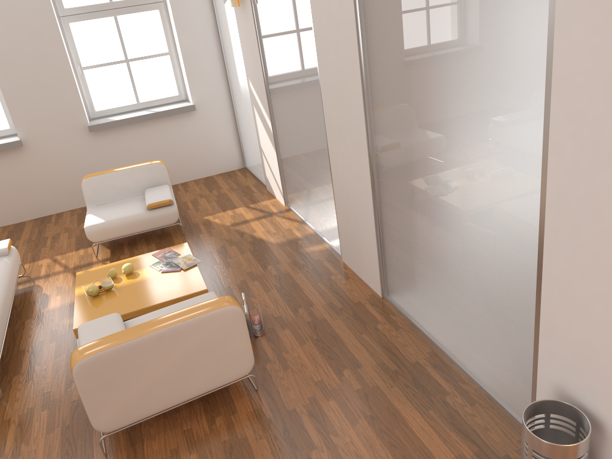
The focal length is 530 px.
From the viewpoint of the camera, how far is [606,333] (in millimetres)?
1946

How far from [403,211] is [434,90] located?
2.88ft

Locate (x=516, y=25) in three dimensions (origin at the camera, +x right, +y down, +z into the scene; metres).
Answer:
(0.79, -0.76, 1.99)

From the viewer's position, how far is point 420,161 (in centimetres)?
291

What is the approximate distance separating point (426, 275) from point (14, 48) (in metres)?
5.44

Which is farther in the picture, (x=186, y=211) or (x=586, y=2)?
(x=186, y=211)

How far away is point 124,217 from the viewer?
5.27 m

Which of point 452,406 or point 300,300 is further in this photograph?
point 300,300

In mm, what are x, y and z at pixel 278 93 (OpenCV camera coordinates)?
(-258, -1291, 5034)

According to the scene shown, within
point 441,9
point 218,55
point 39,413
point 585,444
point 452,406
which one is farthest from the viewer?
point 218,55

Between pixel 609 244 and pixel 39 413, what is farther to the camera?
pixel 39 413

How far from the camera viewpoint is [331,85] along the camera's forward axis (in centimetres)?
374

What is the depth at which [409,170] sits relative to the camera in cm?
305

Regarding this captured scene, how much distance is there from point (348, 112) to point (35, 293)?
3.28 m

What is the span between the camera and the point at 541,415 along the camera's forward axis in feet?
8.07

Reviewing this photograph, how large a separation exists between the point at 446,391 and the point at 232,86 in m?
5.09

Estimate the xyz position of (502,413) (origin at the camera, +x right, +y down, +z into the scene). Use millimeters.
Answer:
(1025, 960, 2759)

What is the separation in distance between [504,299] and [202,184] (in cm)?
512

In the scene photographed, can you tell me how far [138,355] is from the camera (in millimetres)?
2720

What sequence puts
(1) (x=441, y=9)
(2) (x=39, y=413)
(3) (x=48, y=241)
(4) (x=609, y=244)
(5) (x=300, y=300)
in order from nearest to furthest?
1. (4) (x=609, y=244)
2. (1) (x=441, y=9)
3. (2) (x=39, y=413)
4. (5) (x=300, y=300)
5. (3) (x=48, y=241)

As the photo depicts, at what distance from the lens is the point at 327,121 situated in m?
3.99

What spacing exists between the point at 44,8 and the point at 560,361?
629 cm

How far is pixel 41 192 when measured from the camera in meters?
6.63
